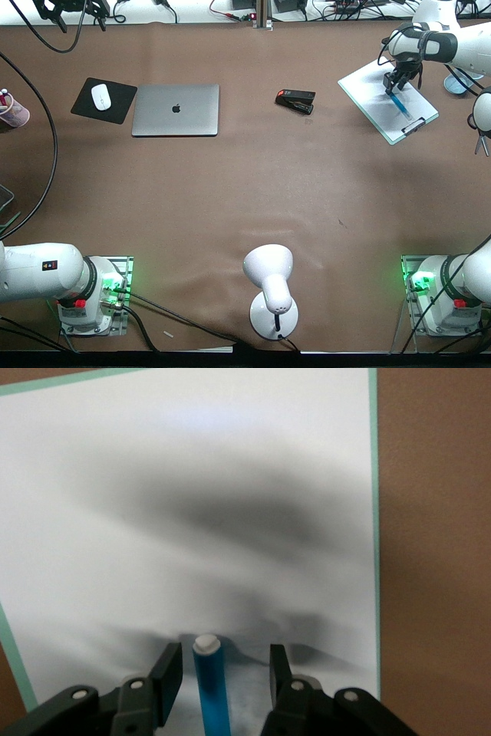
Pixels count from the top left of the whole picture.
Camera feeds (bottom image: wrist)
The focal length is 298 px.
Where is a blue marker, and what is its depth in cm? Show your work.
Location: (211, 689)
Edge pixels: (198, 687), (225, 684)
Apparent span = √((225 − 198)² + (687 − 684)²) = 27 px
Real span ≈ 1.5 cm
Depth = focal length × real span ÷ apparent span = 298 × 1.5 ÷ 27 = 16.6 cm
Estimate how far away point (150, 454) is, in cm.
14.5
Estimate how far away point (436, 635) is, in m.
0.163
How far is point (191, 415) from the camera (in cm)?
13.9
